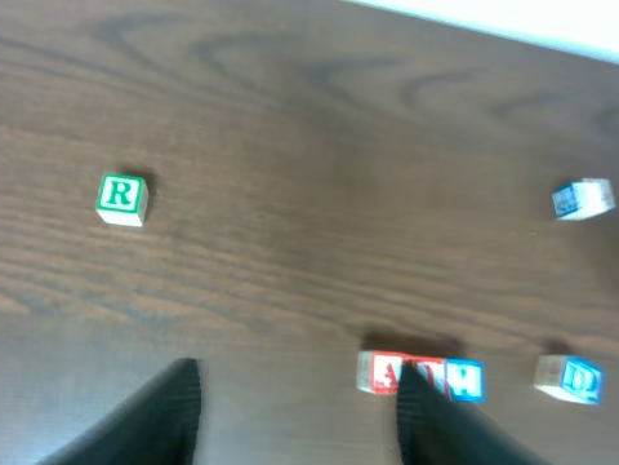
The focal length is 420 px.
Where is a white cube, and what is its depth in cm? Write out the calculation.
Location: (582, 199)
Endpoints: (579, 181), (587, 218)
Span in the image = √((587 - 579)² + (218 - 181)²) = 38 px
Real span ≈ 3.7 cm
Depth = focal length · real span / span in the image = 420 · 3.7 / 38 = 40.9 cm
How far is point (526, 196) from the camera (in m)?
0.42
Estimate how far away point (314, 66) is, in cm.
41.0
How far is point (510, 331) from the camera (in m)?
0.38
